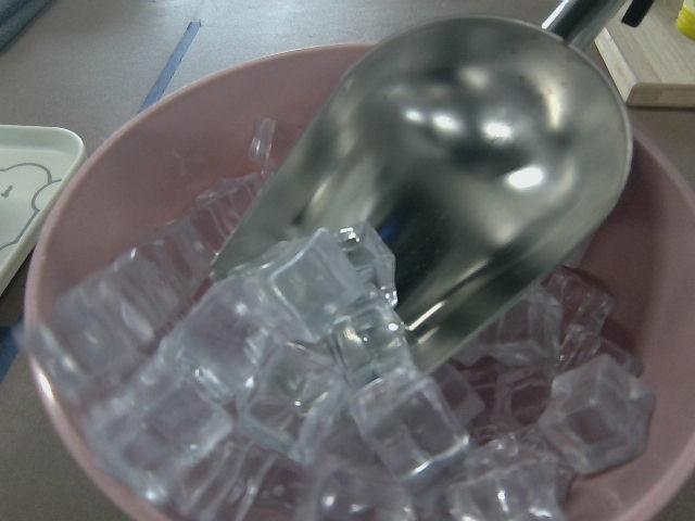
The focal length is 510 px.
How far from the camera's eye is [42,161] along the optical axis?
32.2 cm

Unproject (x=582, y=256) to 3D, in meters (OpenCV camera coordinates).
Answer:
(0.093, -0.003, 0.200)

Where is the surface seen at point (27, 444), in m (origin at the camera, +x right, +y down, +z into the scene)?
(-0.132, 0.075, 0.207)

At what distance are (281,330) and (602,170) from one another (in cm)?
11.2

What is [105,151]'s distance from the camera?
0.175 meters

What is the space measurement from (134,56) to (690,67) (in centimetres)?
42.1

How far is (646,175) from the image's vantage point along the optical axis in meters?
0.174

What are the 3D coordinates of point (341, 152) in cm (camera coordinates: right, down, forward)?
(-0.2, -4.2, 19.1)

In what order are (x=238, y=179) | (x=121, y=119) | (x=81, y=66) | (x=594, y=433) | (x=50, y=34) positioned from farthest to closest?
(x=50, y=34)
(x=81, y=66)
(x=121, y=119)
(x=238, y=179)
(x=594, y=433)

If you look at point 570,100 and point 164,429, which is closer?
point 164,429

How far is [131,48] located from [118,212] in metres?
0.304

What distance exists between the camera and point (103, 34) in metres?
0.434

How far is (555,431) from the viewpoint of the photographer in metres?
0.138

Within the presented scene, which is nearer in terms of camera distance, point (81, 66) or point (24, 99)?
point (24, 99)

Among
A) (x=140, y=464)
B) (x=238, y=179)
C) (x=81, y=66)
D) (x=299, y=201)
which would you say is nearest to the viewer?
(x=140, y=464)

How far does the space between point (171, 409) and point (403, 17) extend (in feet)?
1.391

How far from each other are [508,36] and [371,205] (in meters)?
0.074

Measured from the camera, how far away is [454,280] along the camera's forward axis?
0.176 m

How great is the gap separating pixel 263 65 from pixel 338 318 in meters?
0.131

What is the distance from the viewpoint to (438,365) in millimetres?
148

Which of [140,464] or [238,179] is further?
[238,179]

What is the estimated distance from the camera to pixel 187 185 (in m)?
0.208

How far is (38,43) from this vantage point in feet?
1.396
